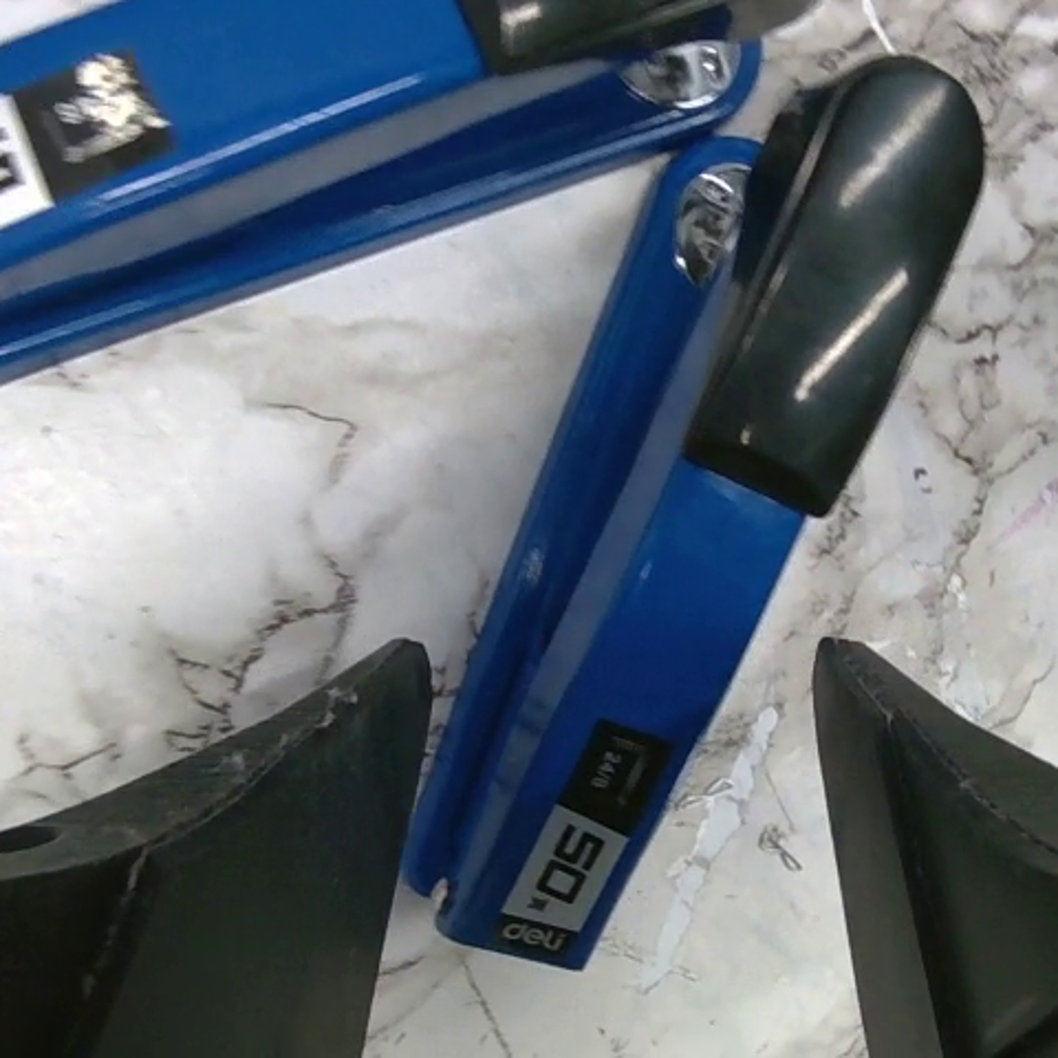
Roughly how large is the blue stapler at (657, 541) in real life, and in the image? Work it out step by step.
Physical size ≈ 14.0 cm
Edge pixels: (470, 944), (881, 60)
Apparent size = √((881 - 470)² + (944 - 60)²) = 975 px
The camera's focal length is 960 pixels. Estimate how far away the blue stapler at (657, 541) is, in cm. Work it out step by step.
Depth = focal length · physical size / apparent size = 960 · 14.0 / 975 = 13.8 cm
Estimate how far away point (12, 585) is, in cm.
14.6
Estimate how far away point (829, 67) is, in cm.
19.7
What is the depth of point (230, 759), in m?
0.095
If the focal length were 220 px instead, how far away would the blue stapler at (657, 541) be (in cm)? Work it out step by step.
Depth = focal length · physical size / apparent size = 220 · 14.0 / 975 = 3.2 cm
